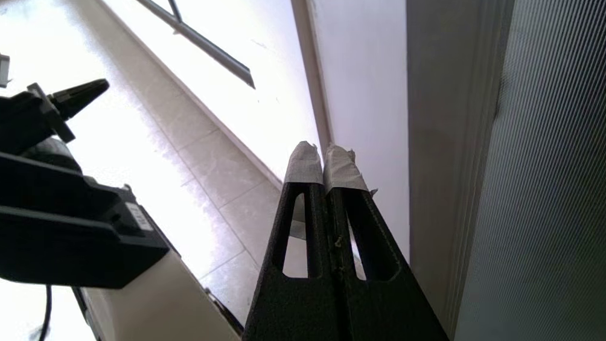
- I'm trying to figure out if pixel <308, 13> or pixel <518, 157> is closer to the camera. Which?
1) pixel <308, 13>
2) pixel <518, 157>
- 2
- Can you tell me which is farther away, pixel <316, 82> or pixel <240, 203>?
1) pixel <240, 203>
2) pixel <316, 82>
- 1
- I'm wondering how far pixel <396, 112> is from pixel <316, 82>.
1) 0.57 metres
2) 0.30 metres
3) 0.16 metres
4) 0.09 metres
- 2
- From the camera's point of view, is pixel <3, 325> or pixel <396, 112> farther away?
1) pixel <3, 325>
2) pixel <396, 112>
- 1
